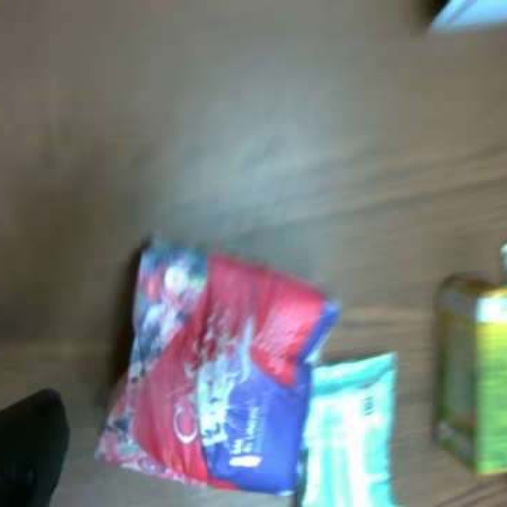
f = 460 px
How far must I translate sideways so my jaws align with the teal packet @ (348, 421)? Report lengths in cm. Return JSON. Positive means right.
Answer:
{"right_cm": 4}
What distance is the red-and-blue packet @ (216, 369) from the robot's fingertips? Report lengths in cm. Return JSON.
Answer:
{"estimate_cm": 17}
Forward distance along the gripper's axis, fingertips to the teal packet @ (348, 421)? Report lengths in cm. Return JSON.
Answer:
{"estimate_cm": 17}
